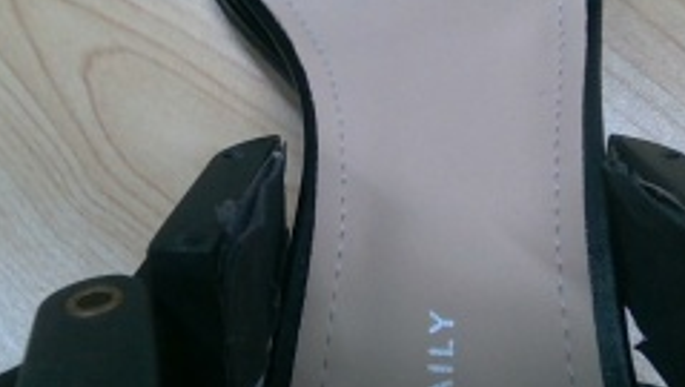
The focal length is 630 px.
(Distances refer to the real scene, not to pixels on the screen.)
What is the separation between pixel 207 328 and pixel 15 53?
104mm

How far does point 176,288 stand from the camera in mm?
72

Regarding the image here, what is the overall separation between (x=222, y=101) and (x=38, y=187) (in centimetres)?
4.4

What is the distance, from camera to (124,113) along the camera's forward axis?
0.460 feet

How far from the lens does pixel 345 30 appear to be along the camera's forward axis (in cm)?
9.8

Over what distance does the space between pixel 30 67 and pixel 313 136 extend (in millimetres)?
85

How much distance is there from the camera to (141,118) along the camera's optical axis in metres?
0.139

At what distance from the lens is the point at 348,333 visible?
8.7cm

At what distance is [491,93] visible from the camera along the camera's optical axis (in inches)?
3.71

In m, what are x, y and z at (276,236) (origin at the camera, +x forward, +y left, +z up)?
(0.090, 0.009, -0.006)

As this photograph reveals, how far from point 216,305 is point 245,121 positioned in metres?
0.071

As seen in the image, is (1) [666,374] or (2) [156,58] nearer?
(1) [666,374]

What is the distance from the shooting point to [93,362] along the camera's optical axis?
0.061 m

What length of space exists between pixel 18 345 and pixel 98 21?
0.235ft

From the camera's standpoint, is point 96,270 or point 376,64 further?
point 96,270

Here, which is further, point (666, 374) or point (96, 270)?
point (96, 270)

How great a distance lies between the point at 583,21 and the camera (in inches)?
3.73

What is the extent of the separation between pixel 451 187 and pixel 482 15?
2.9cm

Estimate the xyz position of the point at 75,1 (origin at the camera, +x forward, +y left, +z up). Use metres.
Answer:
(0.145, 0.061, 0.044)

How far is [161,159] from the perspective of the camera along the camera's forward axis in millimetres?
138

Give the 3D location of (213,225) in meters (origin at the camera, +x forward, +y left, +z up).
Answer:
(0.075, 0.015, -0.004)
